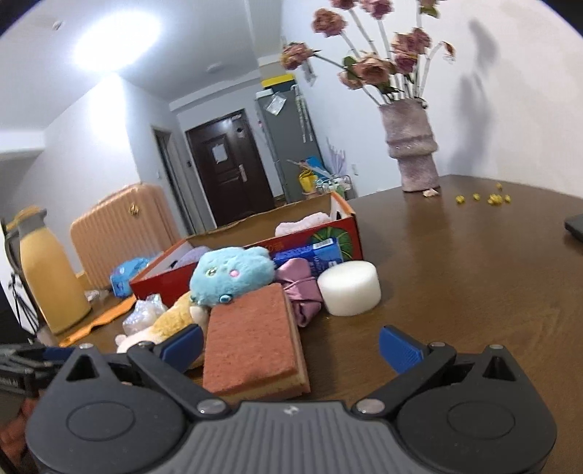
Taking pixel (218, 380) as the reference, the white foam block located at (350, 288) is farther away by 7 centimeters.
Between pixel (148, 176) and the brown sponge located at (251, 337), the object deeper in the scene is pixel (148, 176).
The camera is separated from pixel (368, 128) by 138 centimeters.
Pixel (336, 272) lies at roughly 27 centimeters from the camera.
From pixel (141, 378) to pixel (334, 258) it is 24 centimeters.
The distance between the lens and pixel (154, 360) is 8 centimeters.
